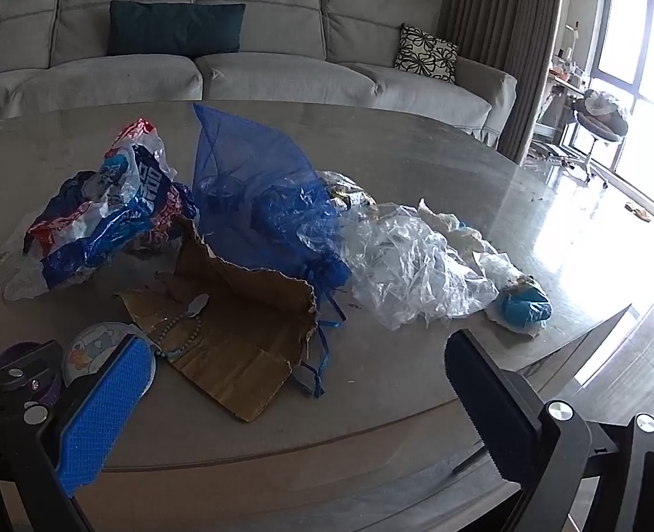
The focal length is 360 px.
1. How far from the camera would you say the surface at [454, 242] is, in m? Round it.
0.32
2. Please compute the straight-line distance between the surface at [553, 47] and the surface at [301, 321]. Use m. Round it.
2.22
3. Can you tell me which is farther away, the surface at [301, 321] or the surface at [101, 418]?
surface at [301, 321]
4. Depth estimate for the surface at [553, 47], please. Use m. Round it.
1.47
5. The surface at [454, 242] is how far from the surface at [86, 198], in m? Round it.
0.30
